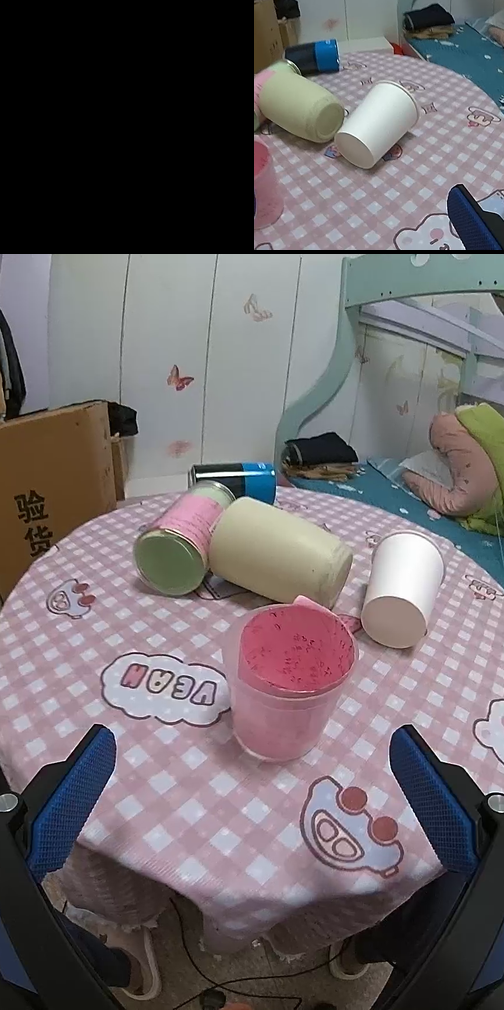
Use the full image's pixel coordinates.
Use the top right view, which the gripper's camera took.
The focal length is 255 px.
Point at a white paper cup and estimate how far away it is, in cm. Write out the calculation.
Pixel: (378, 124)
Opposite edges: (346, 160), (407, 90)
Size in pixels = √((407 - 346)² + (160 - 90)²) = 93 px
Physical size ≈ 10.6 cm
Distance = focal length × physical size / size in pixels = 255 × 10.6 / 93 = 29.1 cm
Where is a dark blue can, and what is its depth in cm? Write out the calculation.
Pixel: (314, 56)
Opposite edges: (310, 42), (314, 75)
Size in pixels = √((314 - 310)² + (75 - 42)²) = 33 px
Physical size ≈ 6.8 cm
Distance = focal length × physical size / size in pixels = 255 × 6.8 / 33 = 52.5 cm
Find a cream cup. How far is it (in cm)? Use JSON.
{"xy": [302, 111], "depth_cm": 29.6}
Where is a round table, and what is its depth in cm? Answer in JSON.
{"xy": [494, 179], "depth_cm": 23.8}
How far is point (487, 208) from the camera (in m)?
0.21
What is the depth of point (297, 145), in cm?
33.4
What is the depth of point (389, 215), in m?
0.23
